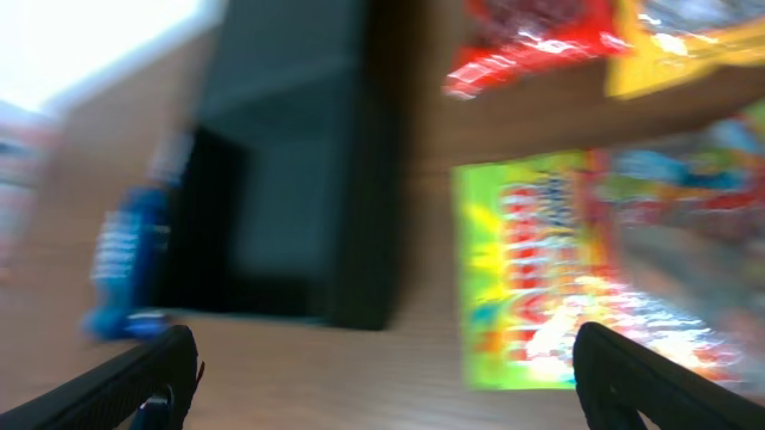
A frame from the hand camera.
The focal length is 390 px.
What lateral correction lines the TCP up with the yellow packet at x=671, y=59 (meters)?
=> Right by 0.166 meters
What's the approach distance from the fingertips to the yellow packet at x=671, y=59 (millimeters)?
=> 165 millimeters
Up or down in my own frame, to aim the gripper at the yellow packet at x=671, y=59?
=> Up
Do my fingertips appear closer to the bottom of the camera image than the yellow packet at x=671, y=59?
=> Yes
